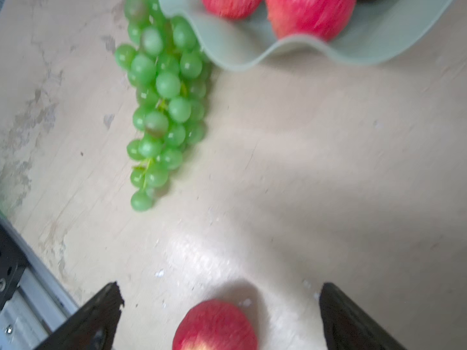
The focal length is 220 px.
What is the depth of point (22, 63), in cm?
34.2
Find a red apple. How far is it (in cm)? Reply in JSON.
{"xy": [216, 341], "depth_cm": 12.7}
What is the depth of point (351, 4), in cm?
13.9
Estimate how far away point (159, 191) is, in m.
0.210
